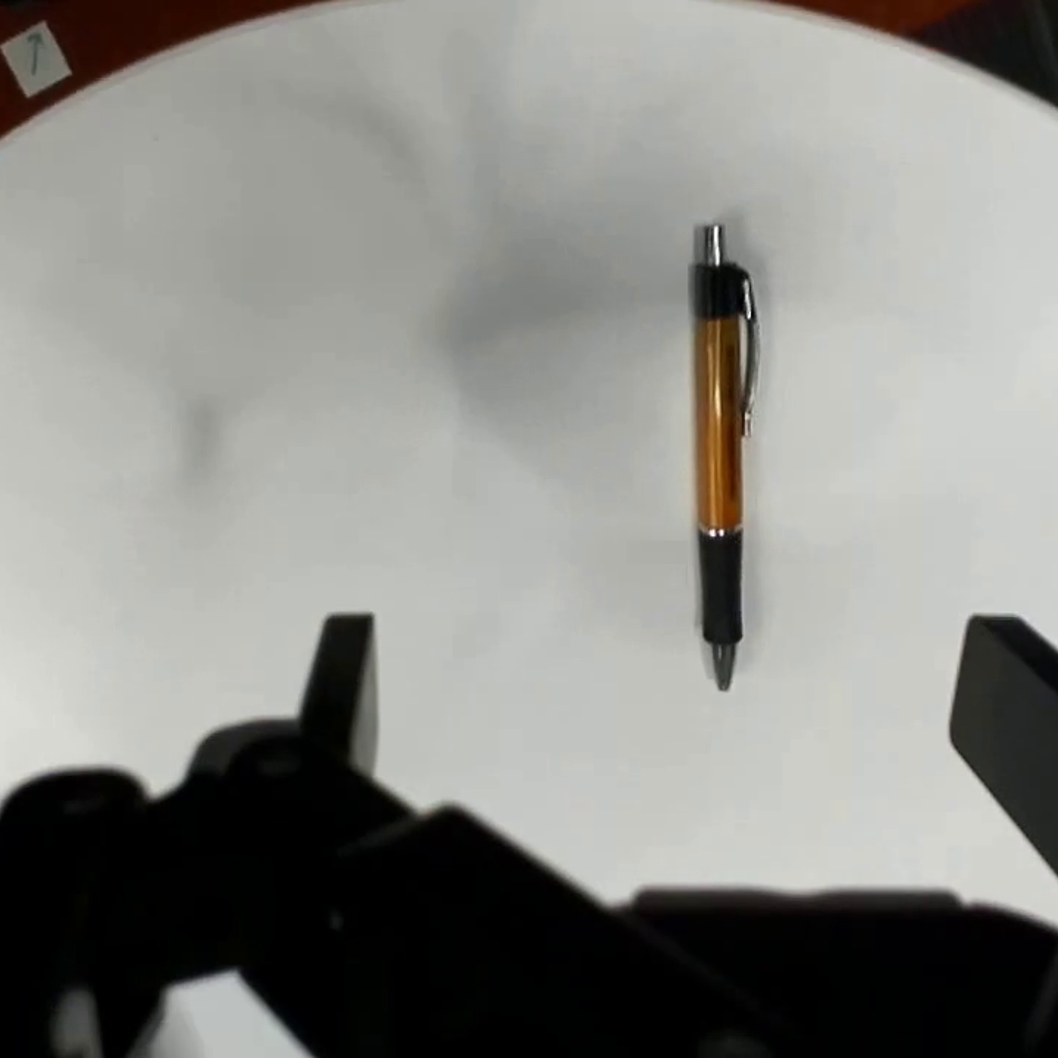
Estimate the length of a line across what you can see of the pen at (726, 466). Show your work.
Actual size: about 13.7 cm
Edge pixels: (722, 225), (731, 676)
Apparent size = sqrt((731 - 722)^2 + (676 - 225)^2) = 451 px
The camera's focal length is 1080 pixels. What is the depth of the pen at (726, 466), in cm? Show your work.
Depth = focal length * actual size / apparent size = 1080 * 13.7 / 451 = 32.8 cm
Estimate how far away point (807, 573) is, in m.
0.338
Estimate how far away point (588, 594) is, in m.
0.336
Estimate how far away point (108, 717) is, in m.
0.362
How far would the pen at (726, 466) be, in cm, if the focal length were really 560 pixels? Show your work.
Depth = focal length * actual size / apparent size = 560 * 13.7 / 451 = 17.0 cm
